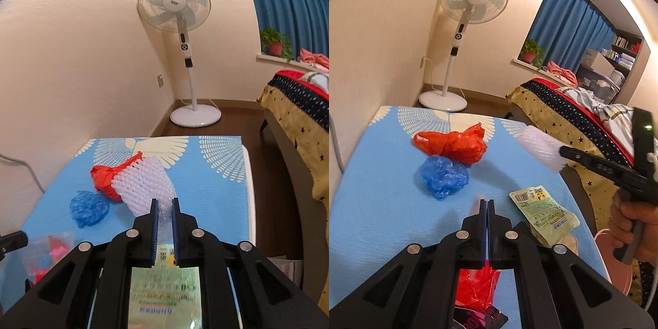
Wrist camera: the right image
(1) The point at column 376, row 111 vs the red plastic bag at column 453, row 146: is the first one nearer the camera? Answer yes or no.
Solution: no
(2) Is the point at column 372, row 167 further away from the camera than the point at column 365, row 213? Answer yes or no.
Solution: yes
(3) What is the distance between the camera and the blue tablecloth at column 386, row 203? Answer in centimetres.
Solution: roughly 18 cm
(4) I wonder if the crumpled blue plastic bag at column 443, row 176 is further away from the camera than the point at column 428, row 148. Answer yes or no.
Solution: no
(5) depth of the point at column 565, row 58
Answer in centimetres.
Solution: roughly 174 cm
(6) What's the distance from my viewpoint to the green printed packet at column 544, row 214? Answer in centimetres.
Solution: roughly 25 cm
(7) I need the depth offset of the point at column 421, row 144 relative to the point at column 425, row 262, please. Answer in centimetres.
Solution: roughly 22 cm
(8) What's the distance between the red plastic bag at column 453, row 146 and the point at column 565, row 58? Answer in centimetres.
Solution: roughly 243 cm
